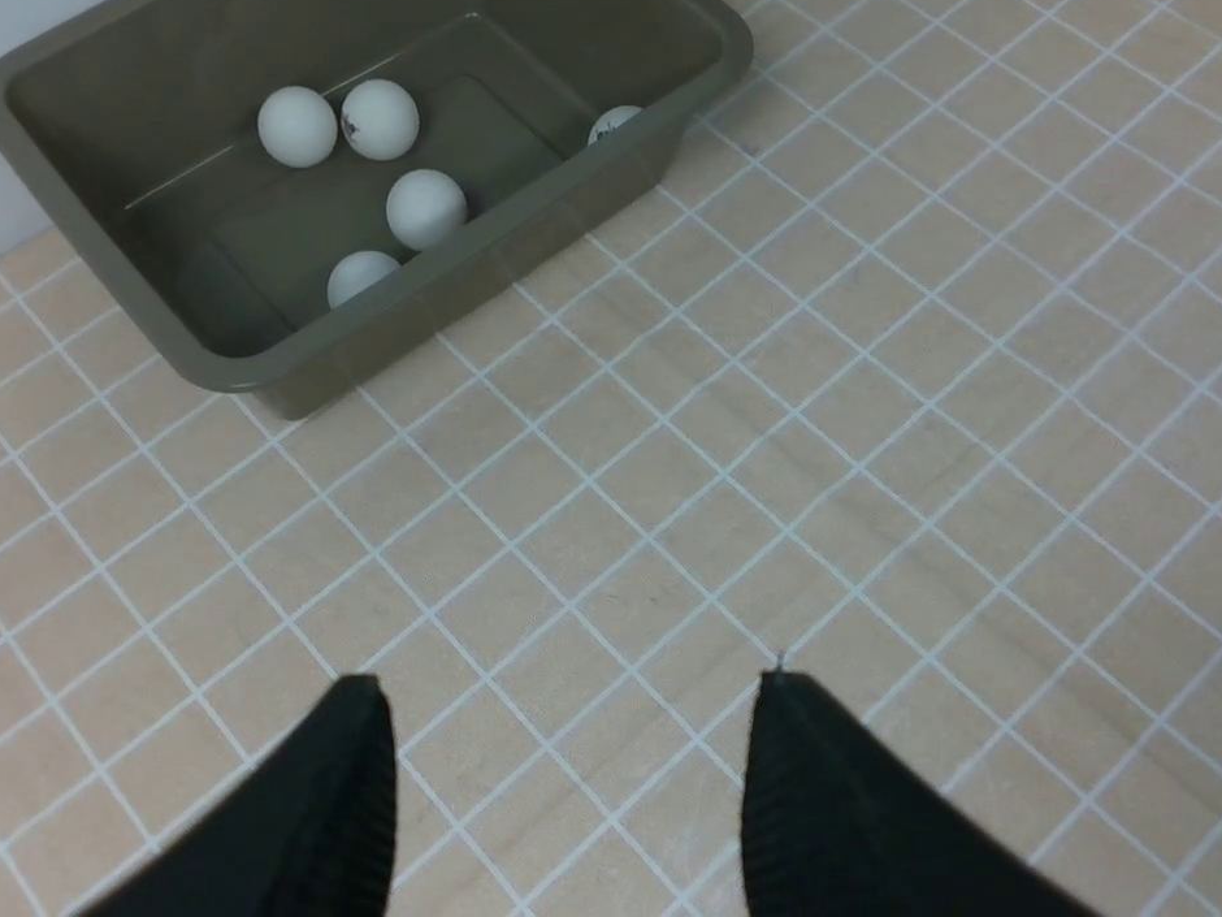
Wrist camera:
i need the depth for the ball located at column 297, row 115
~602 mm
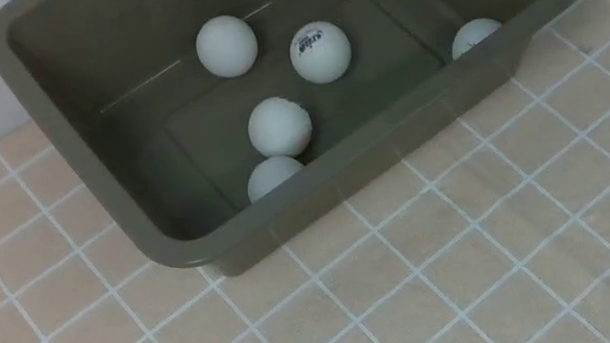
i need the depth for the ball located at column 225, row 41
~617 mm
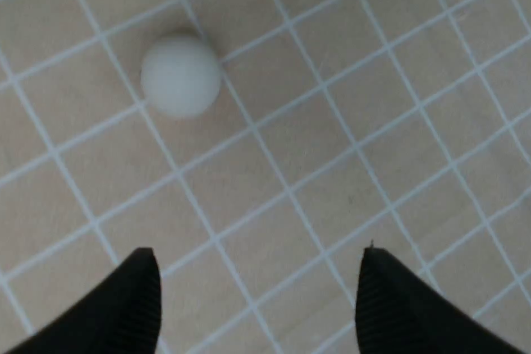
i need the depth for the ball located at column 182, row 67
~236 mm
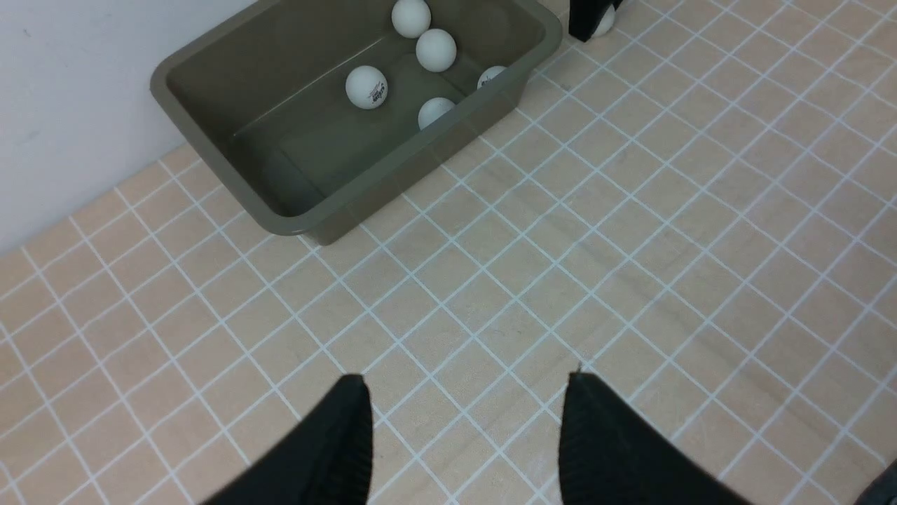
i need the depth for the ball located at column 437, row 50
~608 mm
